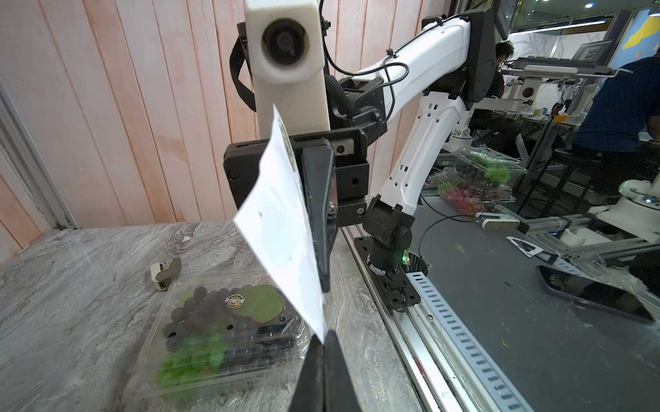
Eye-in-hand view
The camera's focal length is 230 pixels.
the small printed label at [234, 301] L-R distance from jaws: Left: 4.8 inches
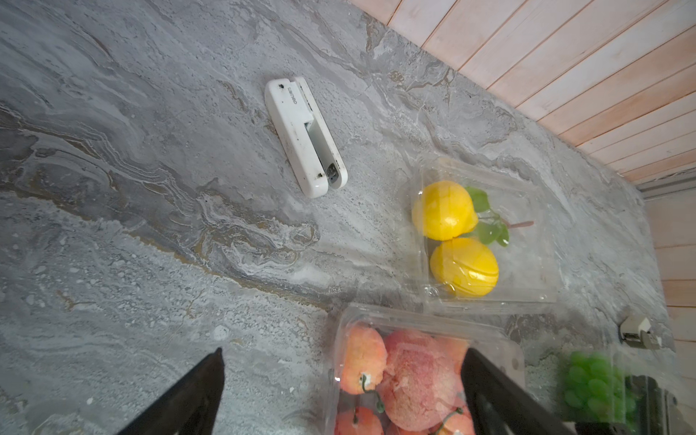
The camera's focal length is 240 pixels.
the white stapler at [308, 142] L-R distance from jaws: Left: 1.2 inches
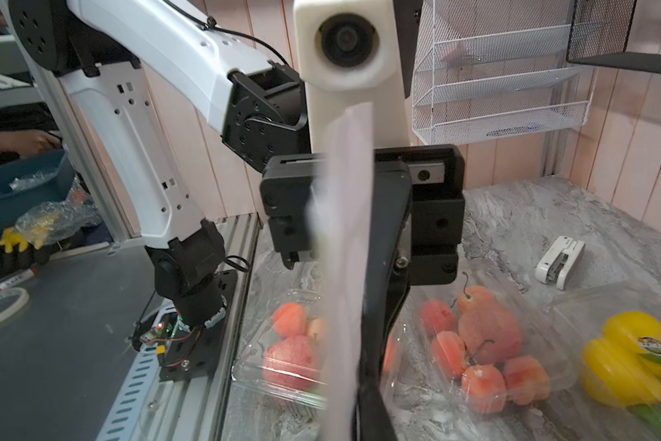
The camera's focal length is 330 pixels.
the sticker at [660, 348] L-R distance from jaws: Right: 11.3 inches
